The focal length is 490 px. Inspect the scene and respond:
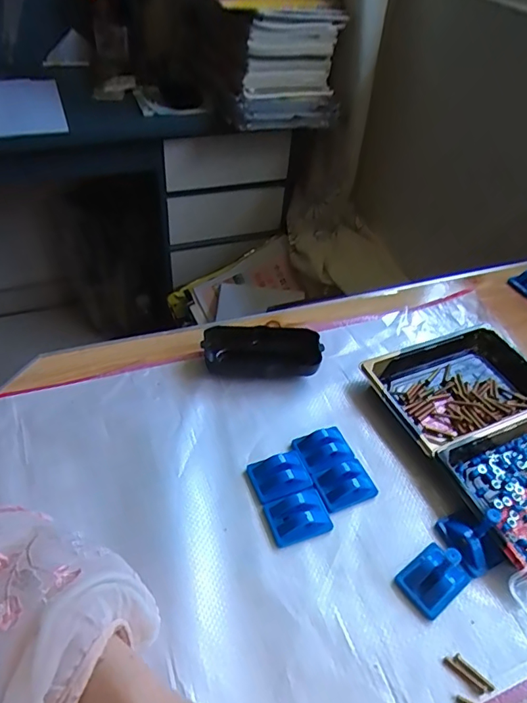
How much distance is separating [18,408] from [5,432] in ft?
0.089

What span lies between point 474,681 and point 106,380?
357mm

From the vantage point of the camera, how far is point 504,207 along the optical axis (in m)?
1.570

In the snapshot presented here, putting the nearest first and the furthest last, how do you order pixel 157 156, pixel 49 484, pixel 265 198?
1. pixel 49 484
2. pixel 157 156
3. pixel 265 198

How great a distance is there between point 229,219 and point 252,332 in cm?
78.9

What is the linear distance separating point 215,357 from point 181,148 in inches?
28.30

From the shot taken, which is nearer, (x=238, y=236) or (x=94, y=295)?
(x=238, y=236)

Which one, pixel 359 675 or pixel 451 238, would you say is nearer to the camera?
pixel 359 675

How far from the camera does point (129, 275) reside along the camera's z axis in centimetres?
169.9

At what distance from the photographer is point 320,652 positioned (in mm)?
307

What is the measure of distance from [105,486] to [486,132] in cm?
148.3

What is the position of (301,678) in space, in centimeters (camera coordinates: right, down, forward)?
(2.3, 19.7, 29.7)

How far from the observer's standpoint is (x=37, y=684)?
0.219 meters

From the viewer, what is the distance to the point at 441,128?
138.6cm

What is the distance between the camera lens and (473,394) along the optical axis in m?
0.468

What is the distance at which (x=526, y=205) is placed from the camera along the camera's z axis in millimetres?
1568

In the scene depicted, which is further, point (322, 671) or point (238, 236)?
point (238, 236)

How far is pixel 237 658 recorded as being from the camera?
0.302 meters

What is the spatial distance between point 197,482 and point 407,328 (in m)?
0.288

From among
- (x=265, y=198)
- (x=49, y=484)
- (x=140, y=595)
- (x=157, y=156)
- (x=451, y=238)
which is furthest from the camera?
(x=451, y=238)

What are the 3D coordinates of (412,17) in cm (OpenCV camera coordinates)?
(34.2, -76.7, 113.2)

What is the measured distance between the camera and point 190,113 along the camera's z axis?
106.7 cm

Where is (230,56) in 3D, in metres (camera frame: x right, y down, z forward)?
(-0.067, -0.611, 1.020)
